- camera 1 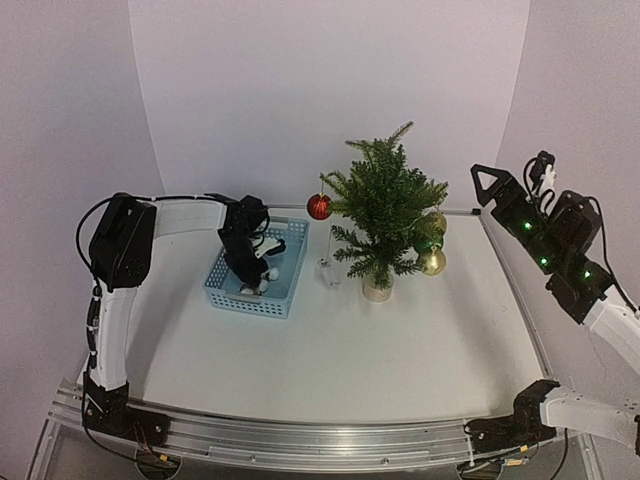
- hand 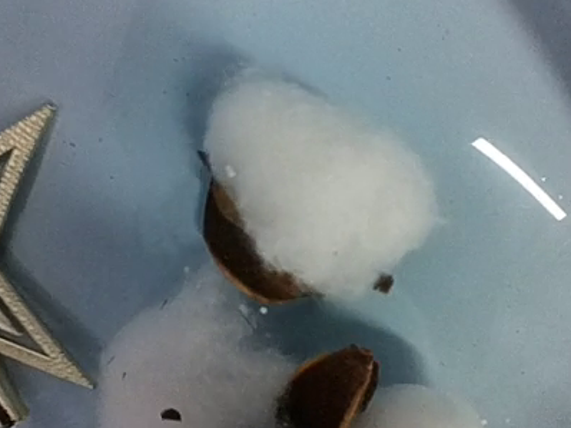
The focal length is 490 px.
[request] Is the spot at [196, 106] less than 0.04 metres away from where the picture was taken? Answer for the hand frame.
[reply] No
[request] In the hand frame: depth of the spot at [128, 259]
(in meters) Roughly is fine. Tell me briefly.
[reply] The camera is 0.10 metres from the spot at [128, 259].
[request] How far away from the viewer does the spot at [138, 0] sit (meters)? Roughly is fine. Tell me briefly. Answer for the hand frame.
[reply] About 0.08 metres from the camera.
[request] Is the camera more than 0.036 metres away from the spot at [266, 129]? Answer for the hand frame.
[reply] Yes
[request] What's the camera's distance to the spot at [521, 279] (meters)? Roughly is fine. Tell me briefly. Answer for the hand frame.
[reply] Maybe 0.09 metres.
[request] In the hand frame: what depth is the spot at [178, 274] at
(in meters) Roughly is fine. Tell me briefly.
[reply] Somewhere near 0.10 metres.
